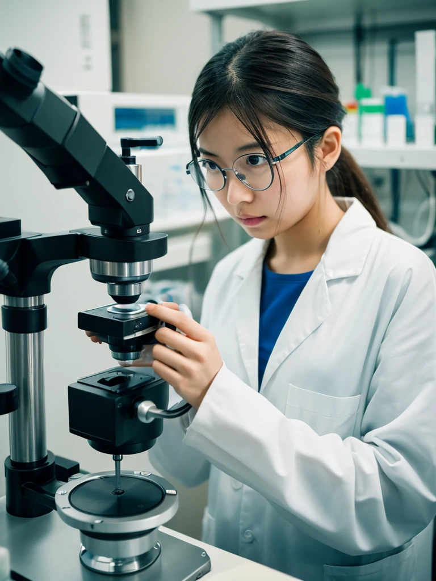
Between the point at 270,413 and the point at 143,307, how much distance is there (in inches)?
9.9

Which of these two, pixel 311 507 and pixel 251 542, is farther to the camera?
pixel 251 542

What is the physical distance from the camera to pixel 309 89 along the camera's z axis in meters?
1.00

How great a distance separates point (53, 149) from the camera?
0.62 m

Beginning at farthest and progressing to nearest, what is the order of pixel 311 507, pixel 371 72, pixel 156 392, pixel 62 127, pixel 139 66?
pixel 139 66, pixel 371 72, pixel 311 507, pixel 156 392, pixel 62 127

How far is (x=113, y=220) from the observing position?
68 cm

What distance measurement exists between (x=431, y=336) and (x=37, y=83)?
0.70 metres

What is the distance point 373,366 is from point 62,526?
56 centimetres

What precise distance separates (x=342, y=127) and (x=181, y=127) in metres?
0.99

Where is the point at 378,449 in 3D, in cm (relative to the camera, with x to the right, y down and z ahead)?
(26, 25, 92)

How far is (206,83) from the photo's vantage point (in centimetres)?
101

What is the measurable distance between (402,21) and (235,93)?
1323 millimetres

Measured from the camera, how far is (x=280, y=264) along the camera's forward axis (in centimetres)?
125

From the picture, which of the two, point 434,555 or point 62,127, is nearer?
point 62,127

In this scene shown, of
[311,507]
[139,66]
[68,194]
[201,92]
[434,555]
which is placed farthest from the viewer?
[139,66]

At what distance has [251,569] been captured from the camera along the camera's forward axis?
0.72 meters

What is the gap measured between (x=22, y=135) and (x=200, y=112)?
0.46 metres

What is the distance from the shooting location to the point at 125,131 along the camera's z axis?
2.12m

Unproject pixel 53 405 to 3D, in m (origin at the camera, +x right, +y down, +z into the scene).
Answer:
(-0.34, 0.24, 1.20)

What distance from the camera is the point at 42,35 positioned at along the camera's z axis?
1.29 metres

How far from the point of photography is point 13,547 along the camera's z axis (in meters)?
0.75

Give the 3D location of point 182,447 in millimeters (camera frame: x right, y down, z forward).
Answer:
(-73, 324, 1190)

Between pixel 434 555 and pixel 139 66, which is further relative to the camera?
pixel 139 66
